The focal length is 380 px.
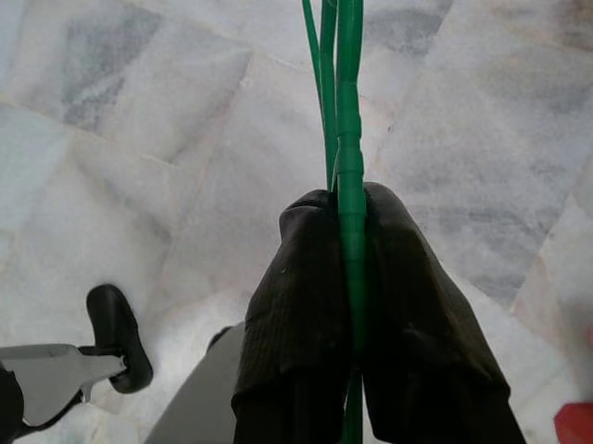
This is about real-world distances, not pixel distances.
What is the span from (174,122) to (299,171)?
0.237m

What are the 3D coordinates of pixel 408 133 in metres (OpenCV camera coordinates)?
(0.188, -0.144, 0.643)

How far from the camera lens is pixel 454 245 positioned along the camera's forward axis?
0.642 meters

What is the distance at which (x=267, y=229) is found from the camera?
649 millimetres

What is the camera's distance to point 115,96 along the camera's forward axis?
0.670m

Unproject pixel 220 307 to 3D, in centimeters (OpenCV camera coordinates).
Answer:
(-13.3, 15.4, 64.9)

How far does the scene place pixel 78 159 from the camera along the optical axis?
0.673m

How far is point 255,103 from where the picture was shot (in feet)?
2.147

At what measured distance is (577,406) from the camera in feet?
2.061

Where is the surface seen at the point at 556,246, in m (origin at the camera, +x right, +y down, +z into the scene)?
(0.435, 0.048, 0.632)

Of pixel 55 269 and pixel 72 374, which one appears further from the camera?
pixel 55 269

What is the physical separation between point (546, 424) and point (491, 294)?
0.755ft

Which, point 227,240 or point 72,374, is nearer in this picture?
point 72,374

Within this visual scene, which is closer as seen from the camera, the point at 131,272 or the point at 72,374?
the point at 72,374

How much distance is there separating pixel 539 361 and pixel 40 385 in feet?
2.375

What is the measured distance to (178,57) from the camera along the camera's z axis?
0.663 metres

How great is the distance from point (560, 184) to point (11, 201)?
0.958m

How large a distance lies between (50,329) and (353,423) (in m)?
0.765

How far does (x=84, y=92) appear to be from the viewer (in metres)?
0.673

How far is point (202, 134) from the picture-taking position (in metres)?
0.660

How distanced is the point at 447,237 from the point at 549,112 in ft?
0.879
